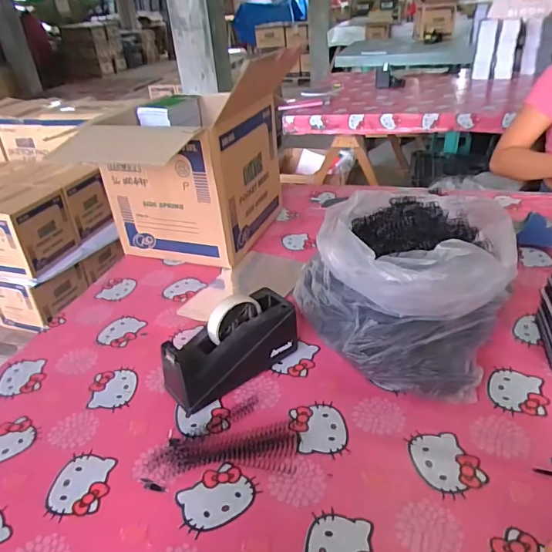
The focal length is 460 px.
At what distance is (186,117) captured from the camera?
114.7 cm

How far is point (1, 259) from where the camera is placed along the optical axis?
2.180 metres

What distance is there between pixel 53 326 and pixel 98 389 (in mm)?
252

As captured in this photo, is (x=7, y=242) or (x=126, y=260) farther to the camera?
(x=7, y=242)

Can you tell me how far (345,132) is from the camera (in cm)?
234.1

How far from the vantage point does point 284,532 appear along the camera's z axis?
49.4cm

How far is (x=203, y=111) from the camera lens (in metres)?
1.180

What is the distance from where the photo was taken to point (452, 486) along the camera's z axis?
52.7 cm

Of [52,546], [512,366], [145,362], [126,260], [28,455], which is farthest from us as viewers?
[126,260]

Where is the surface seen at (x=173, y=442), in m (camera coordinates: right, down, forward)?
(-0.136, 0.222, 0.606)

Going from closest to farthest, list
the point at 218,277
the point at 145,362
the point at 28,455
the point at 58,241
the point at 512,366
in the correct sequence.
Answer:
1. the point at 28,455
2. the point at 512,366
3. the point at 145,362
4. the point at 218,277
5. the point at 58,241

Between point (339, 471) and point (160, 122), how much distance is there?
0.872 m

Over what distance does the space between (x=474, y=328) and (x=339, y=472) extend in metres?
0.294

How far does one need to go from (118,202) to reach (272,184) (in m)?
0.373

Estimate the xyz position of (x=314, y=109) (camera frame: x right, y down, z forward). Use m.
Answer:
(0.212, -0.904, 2.480)

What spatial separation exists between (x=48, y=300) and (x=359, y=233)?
2.161 metres

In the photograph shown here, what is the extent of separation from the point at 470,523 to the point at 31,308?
2.346 meters

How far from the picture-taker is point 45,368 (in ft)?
2.534

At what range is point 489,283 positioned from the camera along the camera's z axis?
2.118 feet

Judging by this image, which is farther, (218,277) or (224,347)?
(218,277)

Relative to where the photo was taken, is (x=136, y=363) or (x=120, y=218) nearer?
(x=136, y=363)

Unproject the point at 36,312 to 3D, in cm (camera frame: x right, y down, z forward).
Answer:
(-125.2, 19.1, 238.4)

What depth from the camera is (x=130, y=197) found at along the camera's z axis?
1.029 metres
